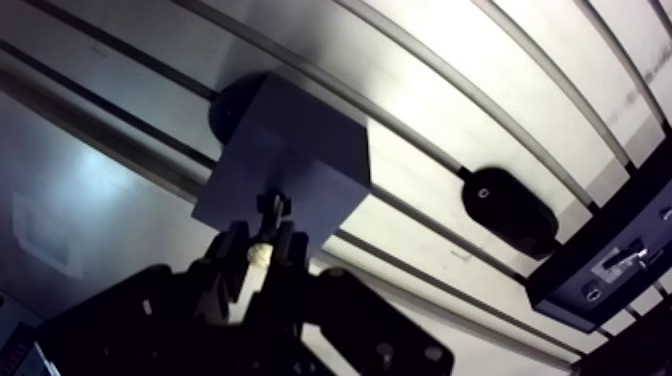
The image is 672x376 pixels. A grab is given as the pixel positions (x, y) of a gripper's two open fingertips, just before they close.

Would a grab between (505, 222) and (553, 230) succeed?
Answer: No

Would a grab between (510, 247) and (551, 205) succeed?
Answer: Yes

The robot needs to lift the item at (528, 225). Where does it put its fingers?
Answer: [[474, 242], [562, 185]]

